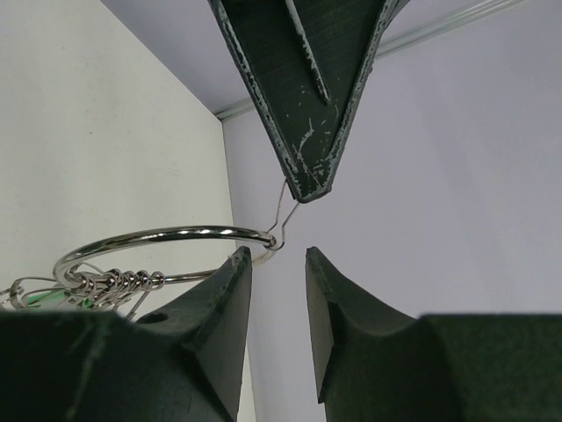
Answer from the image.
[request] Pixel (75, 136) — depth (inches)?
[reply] 18.7
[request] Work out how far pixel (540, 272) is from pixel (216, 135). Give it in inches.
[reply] 31.3
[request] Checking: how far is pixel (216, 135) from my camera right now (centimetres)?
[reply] 93.2
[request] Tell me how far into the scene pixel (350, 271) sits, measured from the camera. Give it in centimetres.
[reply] 75.8
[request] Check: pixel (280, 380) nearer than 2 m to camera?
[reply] Yes.
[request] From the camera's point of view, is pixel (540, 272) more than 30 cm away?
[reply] Yes.
